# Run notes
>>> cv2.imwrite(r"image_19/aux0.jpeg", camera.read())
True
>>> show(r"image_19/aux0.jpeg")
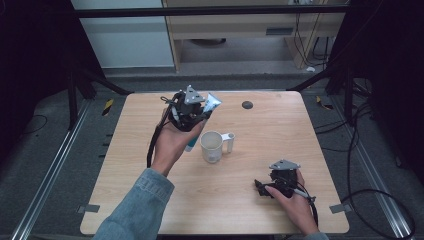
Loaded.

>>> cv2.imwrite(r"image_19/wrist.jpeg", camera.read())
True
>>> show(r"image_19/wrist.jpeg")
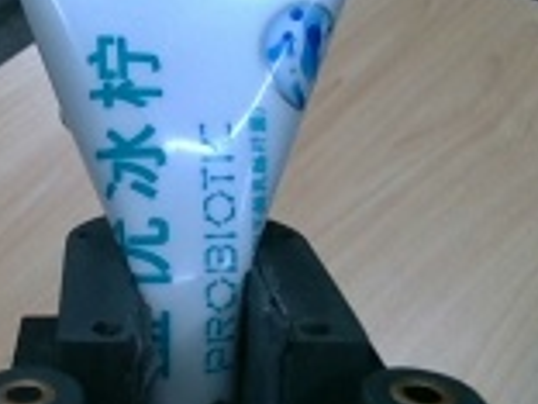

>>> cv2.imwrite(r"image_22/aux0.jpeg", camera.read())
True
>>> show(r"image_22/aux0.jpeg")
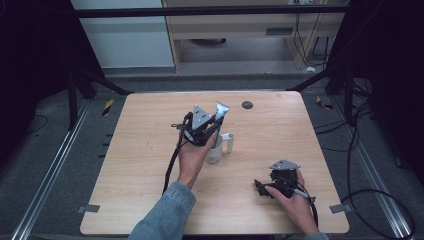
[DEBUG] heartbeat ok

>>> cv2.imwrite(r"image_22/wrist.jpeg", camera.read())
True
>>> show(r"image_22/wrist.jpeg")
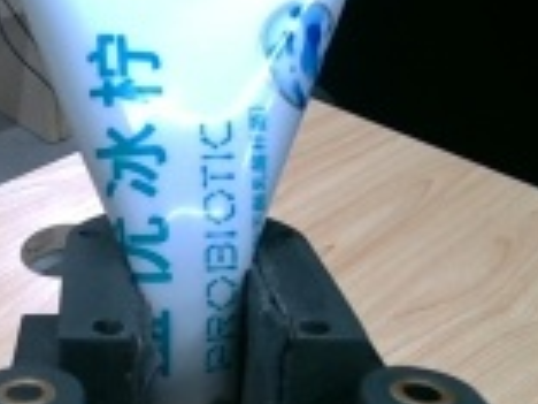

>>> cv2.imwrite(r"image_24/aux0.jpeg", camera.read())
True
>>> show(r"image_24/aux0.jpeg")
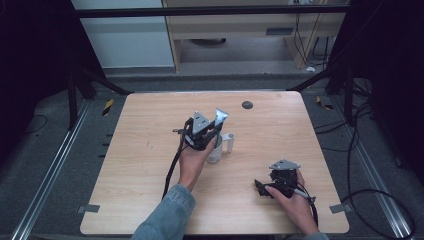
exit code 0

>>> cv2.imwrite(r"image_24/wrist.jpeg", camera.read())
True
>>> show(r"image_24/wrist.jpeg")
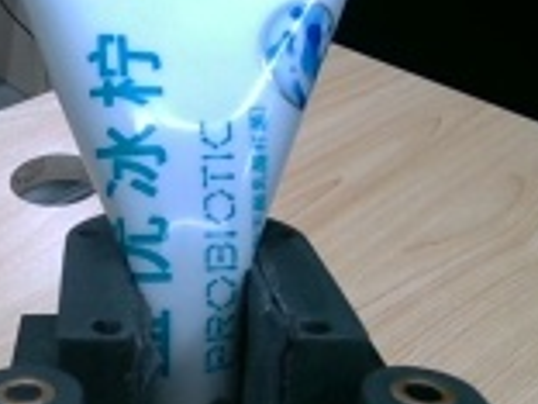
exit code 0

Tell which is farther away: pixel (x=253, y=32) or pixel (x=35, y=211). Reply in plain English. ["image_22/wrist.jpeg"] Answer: Pixel (x=35, y=211), by depth.
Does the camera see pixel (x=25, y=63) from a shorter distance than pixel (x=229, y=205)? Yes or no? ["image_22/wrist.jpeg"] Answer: no
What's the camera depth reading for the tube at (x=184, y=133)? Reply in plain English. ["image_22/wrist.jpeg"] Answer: 3.2in or so.
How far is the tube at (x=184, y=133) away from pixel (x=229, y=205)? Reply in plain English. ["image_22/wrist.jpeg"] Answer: The distance is about 0.4in.
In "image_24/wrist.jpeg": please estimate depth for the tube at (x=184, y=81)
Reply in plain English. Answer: Estimated at 3.1in.
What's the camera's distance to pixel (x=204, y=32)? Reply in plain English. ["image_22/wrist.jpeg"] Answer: Its depth is about 3.1in.
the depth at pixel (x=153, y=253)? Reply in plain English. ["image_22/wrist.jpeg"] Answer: That's 3.4in.
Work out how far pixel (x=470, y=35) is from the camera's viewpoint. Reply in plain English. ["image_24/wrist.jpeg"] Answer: 38.2in from the camera.
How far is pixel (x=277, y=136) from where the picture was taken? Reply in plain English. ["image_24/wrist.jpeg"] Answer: I'd say 3.4in.
